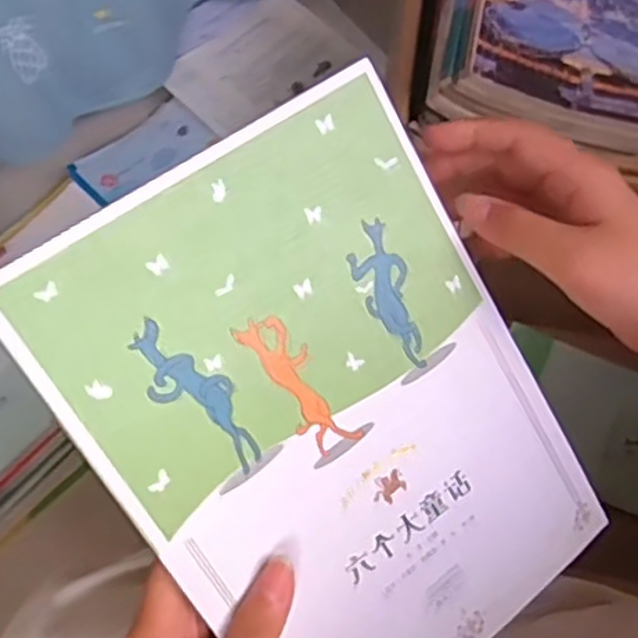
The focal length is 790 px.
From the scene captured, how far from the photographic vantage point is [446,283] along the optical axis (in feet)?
1.088

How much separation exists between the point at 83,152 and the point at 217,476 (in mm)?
783

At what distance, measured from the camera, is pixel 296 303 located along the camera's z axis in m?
0.307

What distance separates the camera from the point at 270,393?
30.5 centimetres

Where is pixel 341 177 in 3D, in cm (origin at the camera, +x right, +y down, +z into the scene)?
(0.9, -5.6, 31.0)

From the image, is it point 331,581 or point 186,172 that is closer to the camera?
point 186,172

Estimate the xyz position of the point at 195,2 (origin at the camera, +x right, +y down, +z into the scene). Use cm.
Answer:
(-15.2, -39.5, 99.4)

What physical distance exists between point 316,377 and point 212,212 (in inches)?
2.99

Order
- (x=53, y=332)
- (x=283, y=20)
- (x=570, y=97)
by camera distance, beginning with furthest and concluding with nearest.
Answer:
(x=283, y=20), (x=570, y=97), (x=53, y=332)

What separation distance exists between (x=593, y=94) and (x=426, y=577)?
0.427 metres

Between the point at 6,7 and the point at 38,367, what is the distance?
0.636 metres

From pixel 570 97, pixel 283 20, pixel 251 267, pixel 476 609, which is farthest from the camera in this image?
pixel 283 20

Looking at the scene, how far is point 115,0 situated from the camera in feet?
2.813

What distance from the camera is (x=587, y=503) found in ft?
1.188

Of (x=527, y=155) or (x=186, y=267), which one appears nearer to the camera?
(x=186, y=267)

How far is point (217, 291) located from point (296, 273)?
32 millimetres

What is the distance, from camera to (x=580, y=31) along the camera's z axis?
623 millimetres

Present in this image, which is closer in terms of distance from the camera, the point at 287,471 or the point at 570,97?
the point at 287,471

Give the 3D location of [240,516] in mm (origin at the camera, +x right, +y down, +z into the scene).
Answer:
(-30, 76, 303)

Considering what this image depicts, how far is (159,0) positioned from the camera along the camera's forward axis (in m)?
0.914

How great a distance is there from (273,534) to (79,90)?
736 mm

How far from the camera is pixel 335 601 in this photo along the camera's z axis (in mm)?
318

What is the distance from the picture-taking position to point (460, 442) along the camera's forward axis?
1.102ft
